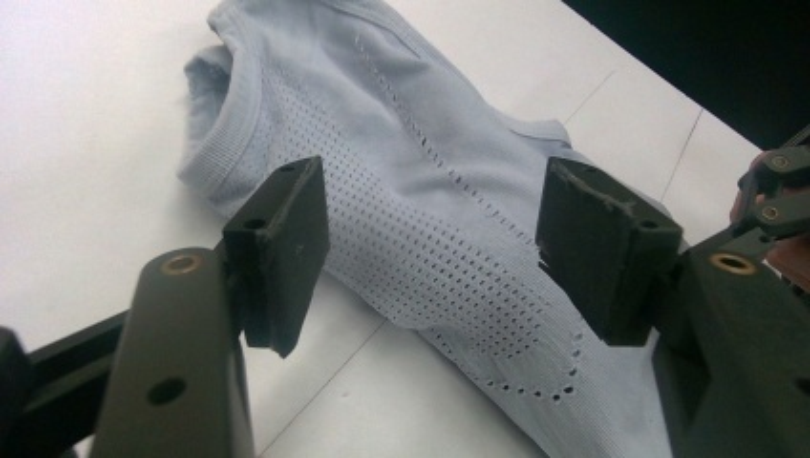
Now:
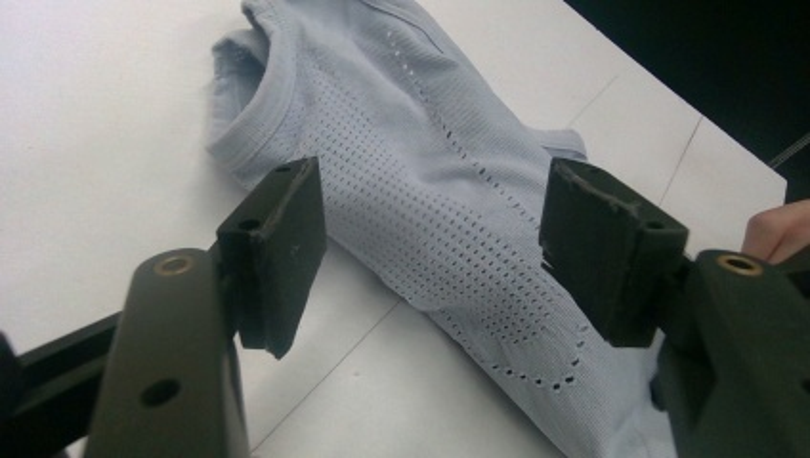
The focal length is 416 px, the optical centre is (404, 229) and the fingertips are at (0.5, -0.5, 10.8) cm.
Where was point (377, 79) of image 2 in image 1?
[347, 89]
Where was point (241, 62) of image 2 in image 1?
[218, 78]
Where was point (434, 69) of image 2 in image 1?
[405, 72]
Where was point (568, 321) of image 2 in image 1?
[560, 331]
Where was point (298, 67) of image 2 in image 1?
[264, 84]
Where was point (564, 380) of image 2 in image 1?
[563, 391]
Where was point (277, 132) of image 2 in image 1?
[245, 155]
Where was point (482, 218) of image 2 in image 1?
[460, 231]
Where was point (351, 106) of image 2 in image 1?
[321, 121]
